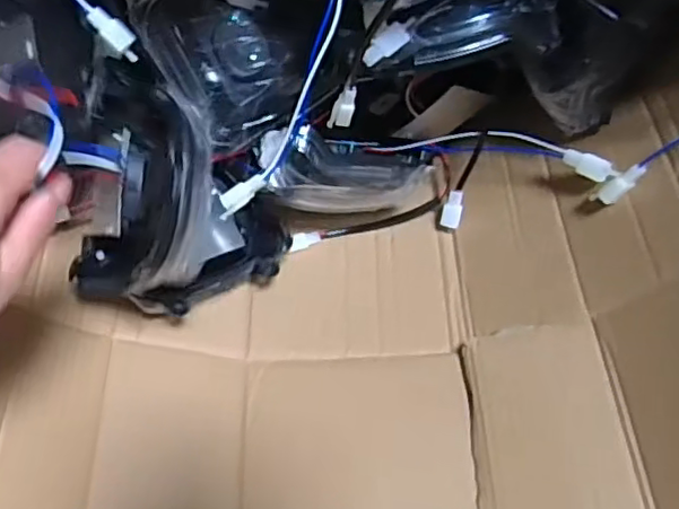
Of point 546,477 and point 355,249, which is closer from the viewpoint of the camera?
point 546,477

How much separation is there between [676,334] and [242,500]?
0.931 feet

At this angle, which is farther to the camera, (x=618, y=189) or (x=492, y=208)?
(x=492, y=208)

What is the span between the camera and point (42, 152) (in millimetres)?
281

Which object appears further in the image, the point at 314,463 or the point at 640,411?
the point at 314,463

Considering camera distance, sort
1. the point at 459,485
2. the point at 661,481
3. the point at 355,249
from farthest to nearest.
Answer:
the point at 355,249 > the point at 459,485 > the point at 661,481

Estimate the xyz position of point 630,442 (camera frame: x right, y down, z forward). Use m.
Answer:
(0.166, 0.108, 0.430)

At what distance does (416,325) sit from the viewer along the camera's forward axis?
539mm

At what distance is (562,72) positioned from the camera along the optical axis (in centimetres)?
48.0

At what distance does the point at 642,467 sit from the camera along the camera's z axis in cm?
42.1

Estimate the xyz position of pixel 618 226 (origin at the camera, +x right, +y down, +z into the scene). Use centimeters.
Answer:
(17.8, -1.9, 47.5)

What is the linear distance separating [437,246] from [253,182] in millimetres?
198

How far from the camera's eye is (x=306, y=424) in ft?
1.641

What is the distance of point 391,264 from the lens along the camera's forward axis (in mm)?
575

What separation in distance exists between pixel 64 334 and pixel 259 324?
5.79 inches

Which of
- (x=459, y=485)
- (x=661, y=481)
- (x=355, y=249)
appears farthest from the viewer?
(x=355, y=249)

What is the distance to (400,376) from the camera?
1.691ft

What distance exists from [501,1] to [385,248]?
224mm

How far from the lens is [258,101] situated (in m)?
0.504

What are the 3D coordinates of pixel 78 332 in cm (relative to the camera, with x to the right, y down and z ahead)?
(-18.6, 5.6, 48.0)

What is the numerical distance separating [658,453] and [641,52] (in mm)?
234

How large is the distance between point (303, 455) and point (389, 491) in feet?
0.204

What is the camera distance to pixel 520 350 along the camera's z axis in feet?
1.601
